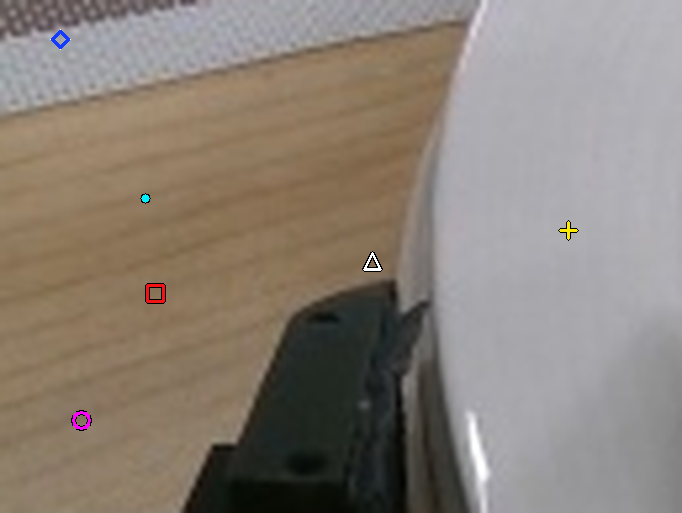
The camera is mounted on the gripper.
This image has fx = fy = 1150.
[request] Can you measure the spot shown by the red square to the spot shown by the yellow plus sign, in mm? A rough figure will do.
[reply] 78
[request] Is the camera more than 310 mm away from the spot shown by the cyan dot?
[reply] no
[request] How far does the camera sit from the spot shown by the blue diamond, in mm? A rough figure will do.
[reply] 182
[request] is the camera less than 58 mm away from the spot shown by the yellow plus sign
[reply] no
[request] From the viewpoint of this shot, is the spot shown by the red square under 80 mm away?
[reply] no
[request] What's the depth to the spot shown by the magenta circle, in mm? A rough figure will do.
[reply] 147
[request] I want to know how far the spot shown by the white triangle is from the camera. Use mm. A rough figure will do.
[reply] 167
